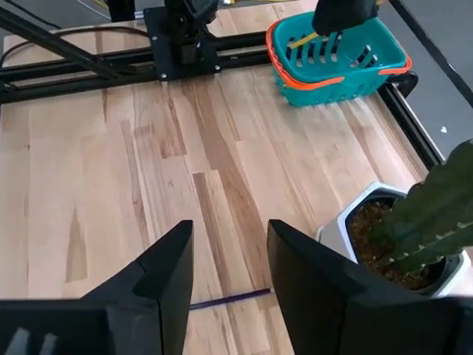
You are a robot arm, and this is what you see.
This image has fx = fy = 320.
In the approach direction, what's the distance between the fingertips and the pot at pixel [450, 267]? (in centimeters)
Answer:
About 19.5 centimeters.
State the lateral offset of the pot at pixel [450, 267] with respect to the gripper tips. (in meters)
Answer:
That's 0.260 meters right.
